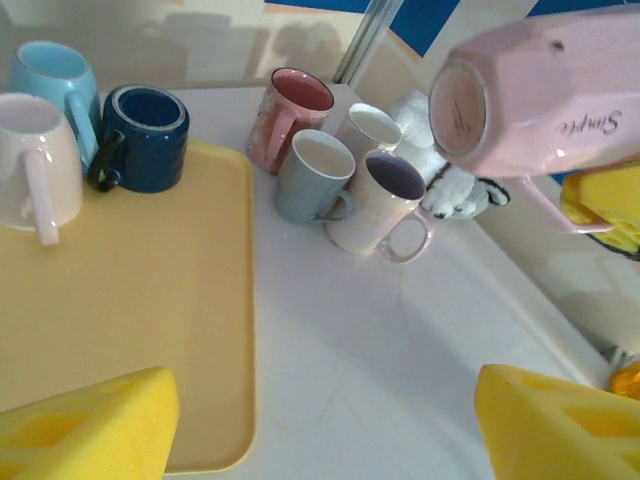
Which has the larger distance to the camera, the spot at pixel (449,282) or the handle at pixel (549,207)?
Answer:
The spot at pixel (449,282)
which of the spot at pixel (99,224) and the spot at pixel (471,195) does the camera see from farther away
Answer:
The spot at pixel (471,195)
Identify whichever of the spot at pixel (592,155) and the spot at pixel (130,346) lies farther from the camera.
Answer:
The spot at pixel (130,346)
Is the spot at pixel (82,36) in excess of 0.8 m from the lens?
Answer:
No
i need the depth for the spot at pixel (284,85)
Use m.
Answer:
0.509 m
